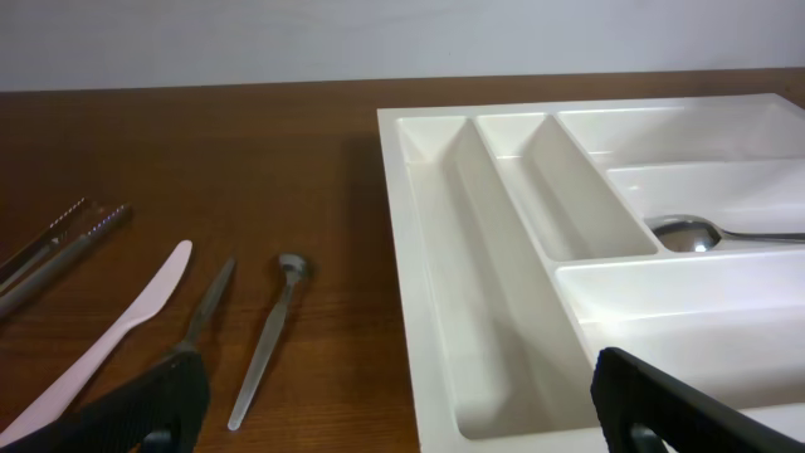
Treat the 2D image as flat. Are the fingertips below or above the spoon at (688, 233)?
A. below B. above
A

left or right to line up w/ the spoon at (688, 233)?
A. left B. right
B

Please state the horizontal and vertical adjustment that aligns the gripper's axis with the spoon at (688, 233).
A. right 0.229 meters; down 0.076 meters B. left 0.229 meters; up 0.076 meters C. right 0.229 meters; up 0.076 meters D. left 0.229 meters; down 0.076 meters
A

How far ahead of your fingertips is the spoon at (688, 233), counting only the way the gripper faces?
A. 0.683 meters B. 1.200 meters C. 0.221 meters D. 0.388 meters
C

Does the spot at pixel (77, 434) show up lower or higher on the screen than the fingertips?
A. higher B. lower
B

